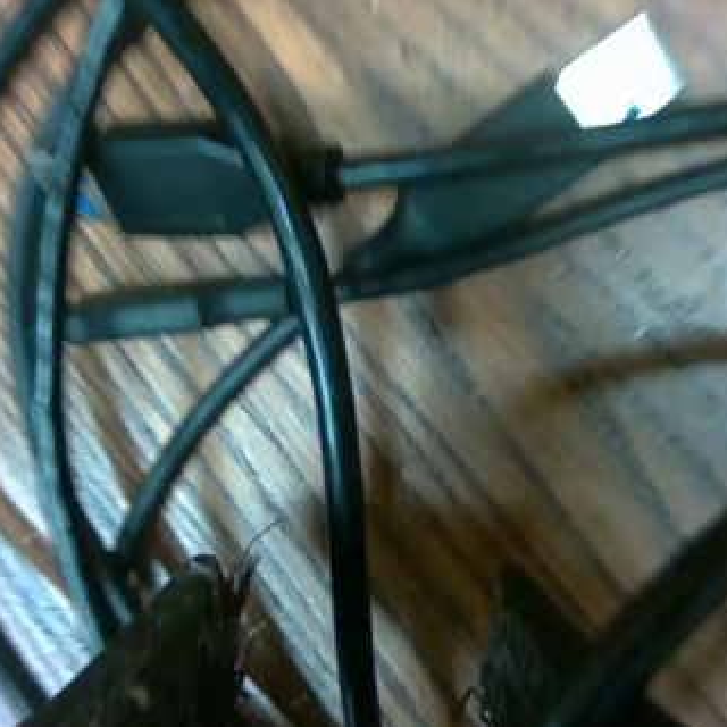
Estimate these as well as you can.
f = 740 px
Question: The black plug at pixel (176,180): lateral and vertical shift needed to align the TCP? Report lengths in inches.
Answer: 1.1 in left and 1.9 in up.

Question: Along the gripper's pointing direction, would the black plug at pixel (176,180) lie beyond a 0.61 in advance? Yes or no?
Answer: yes

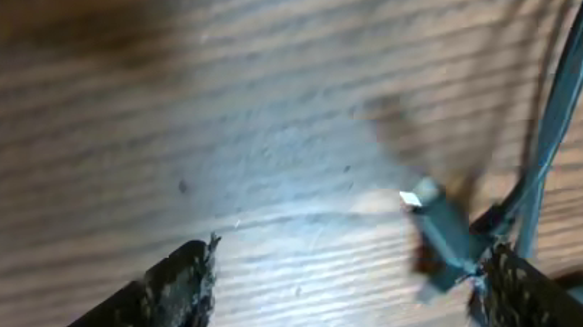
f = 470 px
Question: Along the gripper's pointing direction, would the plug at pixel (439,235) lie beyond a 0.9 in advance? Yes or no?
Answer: yes

